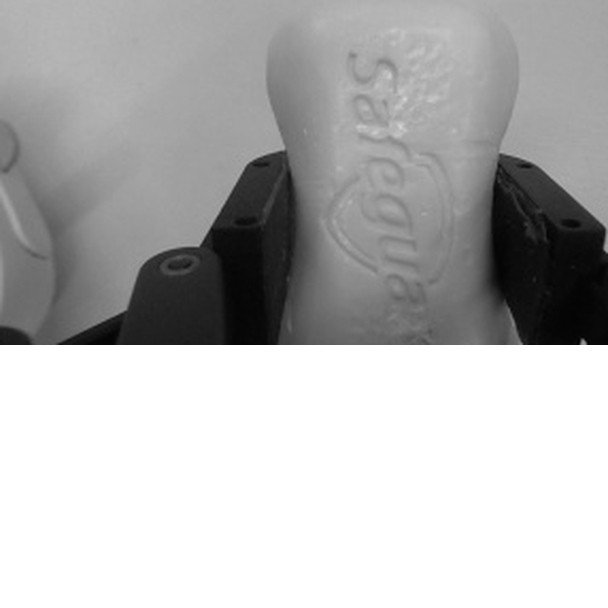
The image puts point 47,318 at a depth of 19 cm.
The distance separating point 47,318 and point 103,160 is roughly 7 cm.
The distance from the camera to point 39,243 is 16 cm.
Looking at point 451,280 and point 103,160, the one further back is point 103,160.
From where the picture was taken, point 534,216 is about 7 cm away.
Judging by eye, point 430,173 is 7 cm from the camera.
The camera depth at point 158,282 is 7 cm.
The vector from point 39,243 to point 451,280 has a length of 14 cm.
